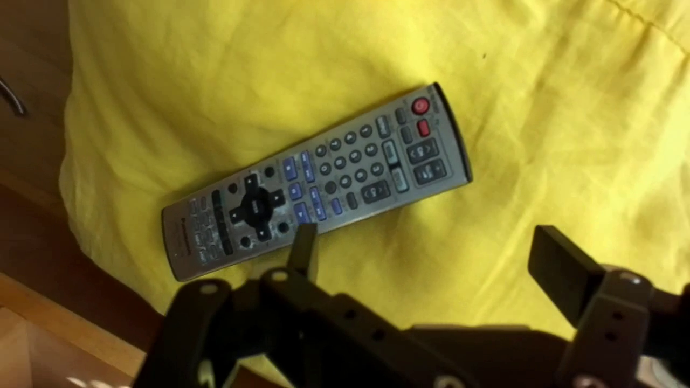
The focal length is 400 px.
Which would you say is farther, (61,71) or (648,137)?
(61,71)

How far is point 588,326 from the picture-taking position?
8.8cm

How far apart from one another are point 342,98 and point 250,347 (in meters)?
0.127

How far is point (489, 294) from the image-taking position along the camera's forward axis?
202 millimetres

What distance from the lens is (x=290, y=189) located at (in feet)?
0.702

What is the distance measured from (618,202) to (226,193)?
0.215m

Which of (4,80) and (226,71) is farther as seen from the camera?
(4,80)

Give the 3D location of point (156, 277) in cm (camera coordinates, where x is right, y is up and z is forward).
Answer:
(-14.7, -6.3, 30.4)

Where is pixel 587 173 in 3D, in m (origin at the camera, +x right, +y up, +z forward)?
(0.123, 0.011, 0.204)

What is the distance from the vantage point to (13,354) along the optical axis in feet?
0.914

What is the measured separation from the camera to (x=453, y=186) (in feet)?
0.596

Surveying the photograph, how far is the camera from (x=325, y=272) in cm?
22.3

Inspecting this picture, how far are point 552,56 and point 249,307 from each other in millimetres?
198

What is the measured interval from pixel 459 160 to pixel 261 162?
10.8cm

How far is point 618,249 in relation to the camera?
0.680 feet

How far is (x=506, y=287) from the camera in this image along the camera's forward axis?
0.661 feet

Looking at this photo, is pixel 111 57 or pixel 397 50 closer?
pixel 397 50

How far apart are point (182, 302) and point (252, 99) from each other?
12.2 centimetres

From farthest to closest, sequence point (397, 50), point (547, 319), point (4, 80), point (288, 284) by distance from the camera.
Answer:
1. point (4, 80)
2. point (547, 319)
3. point (397, 50)
4. point (288, 284)

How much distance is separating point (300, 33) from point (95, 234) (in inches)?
10.00

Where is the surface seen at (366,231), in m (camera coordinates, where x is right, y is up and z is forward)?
(0.010, -0.019, 0.211)

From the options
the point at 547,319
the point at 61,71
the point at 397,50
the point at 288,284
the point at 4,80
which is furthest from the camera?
the point at 4,80

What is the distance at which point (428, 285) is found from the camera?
0.204 m
